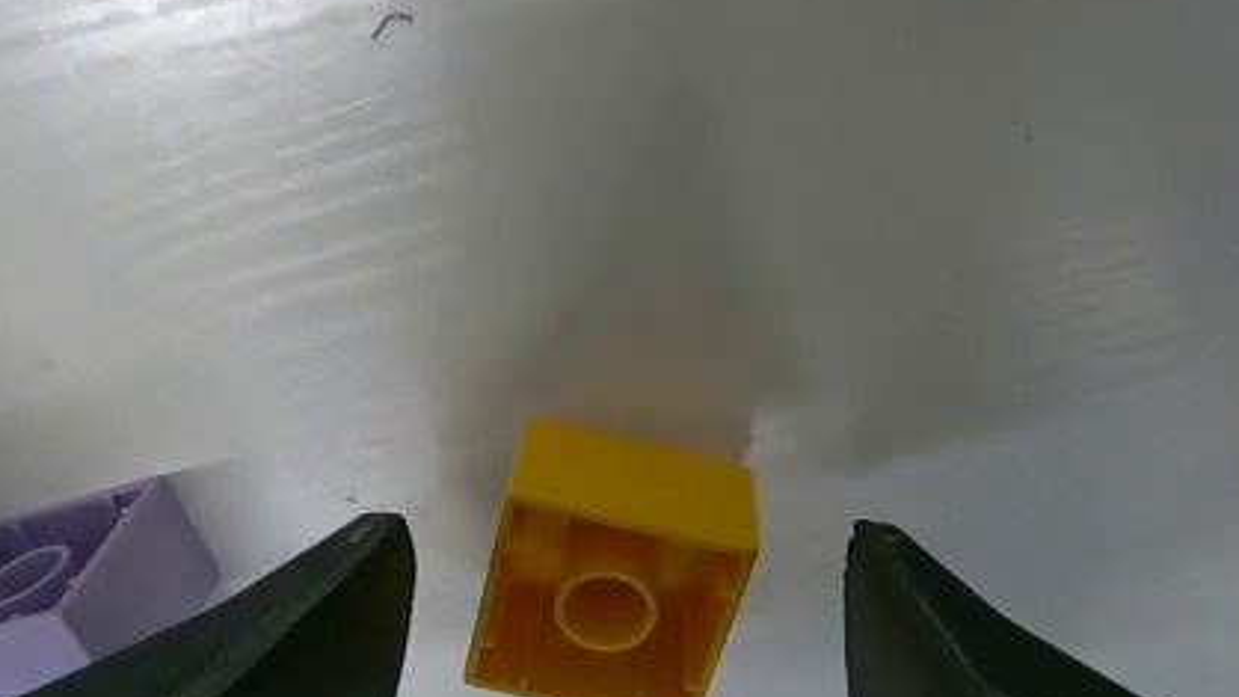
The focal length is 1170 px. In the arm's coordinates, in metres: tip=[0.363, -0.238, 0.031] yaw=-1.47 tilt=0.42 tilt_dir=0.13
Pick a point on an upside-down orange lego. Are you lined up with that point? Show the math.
Upside-down orange lego: at (615, 567)
Going straight down, the gripper lands at: (607, 547)
Error right in the picture ≈ 0.002 m
Error up in the picture ≈ 0.000 m
Picture right, in the arm's axes = (cos(yaw), sin(yaw)) = (cos(-1.47), sin(-1.47)) = (0.101, -0.995)
Picture up, in the arm's axes = (-sin(yaw), cos(yaw)) = (0.995, 0.101)
Move = error right * picture right + error up * picture up = 0.002 * (0.101, -0.995) + 0.000 * (0.995, 0.101) = (0.000, -0.002) m
Goal = tip + move = (0.363, -0.238) + (0.000, -0.002) = (0.363, -0.240) m
Length of the move = sqrt(0.000^2 + (-0.002)^2) = 0.002 m
Lined up (within 0.02 m)? 0.002 < 0.02, so yes
